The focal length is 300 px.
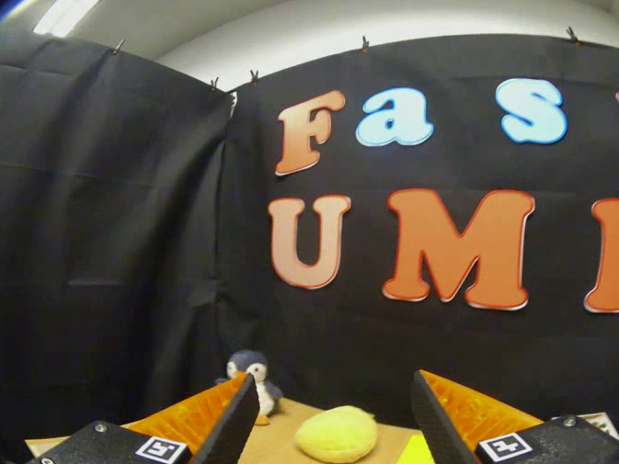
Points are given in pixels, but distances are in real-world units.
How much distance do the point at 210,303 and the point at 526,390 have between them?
107.3 centimetres

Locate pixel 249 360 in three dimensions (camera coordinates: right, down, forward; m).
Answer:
(-0.145, 0.338, 0.631)

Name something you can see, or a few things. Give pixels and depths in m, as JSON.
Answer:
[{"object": "yellow soft ball", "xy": [337, 435], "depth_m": 0.431}, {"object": "small toy penguin", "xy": [269, 392], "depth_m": 0.623}]

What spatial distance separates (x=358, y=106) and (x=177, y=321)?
1.061 meters

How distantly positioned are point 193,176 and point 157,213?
226mm

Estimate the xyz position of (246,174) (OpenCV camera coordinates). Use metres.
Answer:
(-0.249, -0.261, 1.146)

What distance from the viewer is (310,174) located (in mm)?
947

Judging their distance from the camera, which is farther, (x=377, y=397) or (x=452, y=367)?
(x=377, y=397)

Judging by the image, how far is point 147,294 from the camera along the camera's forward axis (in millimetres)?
963

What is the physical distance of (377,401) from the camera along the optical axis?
0.697 m

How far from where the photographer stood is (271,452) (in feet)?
1.521

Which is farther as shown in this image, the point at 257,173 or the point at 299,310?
the point at 257,173

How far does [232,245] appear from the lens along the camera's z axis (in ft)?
3.633

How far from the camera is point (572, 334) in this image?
43.8cm

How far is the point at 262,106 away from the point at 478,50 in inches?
33.79

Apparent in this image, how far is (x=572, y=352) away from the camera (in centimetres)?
42.6

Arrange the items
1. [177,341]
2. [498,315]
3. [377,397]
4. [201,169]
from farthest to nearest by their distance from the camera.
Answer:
[201,169], [177,341], [377,397], [498,315]

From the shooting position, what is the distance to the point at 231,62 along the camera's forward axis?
57.65 inches
